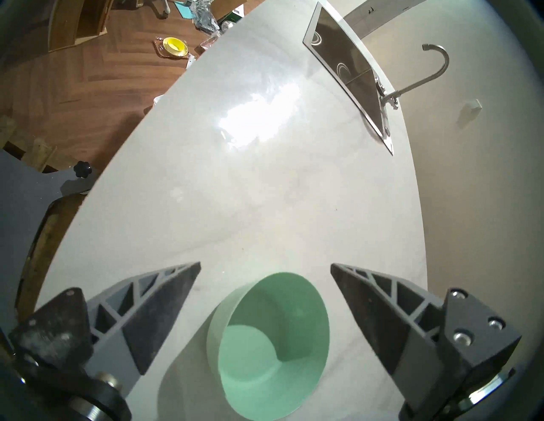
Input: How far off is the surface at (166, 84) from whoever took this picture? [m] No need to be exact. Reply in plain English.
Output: I'd say 1.14 metres.
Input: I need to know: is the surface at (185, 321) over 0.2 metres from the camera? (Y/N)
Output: N
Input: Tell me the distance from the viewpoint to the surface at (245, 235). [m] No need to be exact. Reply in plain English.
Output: The surface at (245, 235) sits about 0.21 metres away.
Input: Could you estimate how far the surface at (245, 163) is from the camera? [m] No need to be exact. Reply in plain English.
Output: I'd say 0.23 metres.
